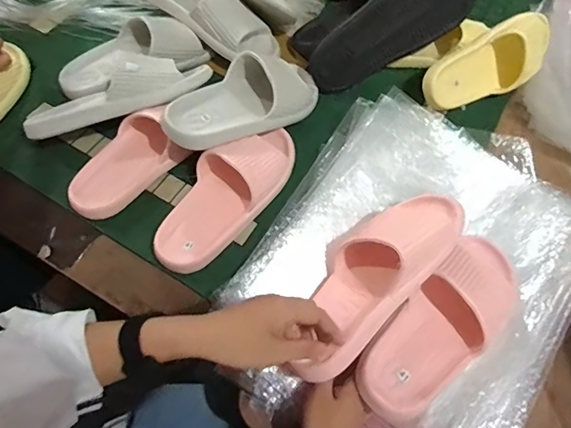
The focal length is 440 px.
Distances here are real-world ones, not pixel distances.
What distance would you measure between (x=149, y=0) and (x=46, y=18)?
0.583 feet

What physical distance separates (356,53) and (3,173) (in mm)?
549

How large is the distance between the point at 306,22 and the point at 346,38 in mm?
130

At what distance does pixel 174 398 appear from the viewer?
2.018 feet

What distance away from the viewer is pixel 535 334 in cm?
50.6

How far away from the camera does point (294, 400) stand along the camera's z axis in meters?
0.499

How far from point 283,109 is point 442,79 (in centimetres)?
25.4

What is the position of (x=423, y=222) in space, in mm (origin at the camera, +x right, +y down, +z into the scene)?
(152, 9, 484)

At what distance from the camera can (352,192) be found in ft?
1.860

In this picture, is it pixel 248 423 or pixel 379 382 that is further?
pixel 248 423

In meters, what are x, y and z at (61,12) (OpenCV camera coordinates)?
(-0.389, -0.349, 0.762)

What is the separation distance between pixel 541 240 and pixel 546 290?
6.4 centimetres

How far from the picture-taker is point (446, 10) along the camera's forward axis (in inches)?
26.37

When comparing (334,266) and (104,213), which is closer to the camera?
(334,266)

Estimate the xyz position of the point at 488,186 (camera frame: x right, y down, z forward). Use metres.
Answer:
(0.272, -0.037, 0.590)

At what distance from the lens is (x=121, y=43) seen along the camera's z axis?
72.2cm

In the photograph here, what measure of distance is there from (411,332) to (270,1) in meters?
0.552

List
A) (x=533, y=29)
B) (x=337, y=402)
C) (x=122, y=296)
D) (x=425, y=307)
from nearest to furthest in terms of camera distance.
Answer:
1. (x=337, y=402)
2. (x=425, y=307)
3. (x=122, y=296)
4. (x=533, y=29)

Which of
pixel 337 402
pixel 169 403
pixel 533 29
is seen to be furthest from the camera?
pixel 533 29

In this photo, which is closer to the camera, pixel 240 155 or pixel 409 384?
pixel 409 384

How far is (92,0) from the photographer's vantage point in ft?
2.557

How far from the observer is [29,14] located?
75.3cm

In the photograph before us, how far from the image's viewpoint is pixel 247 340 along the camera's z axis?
1.251 ft
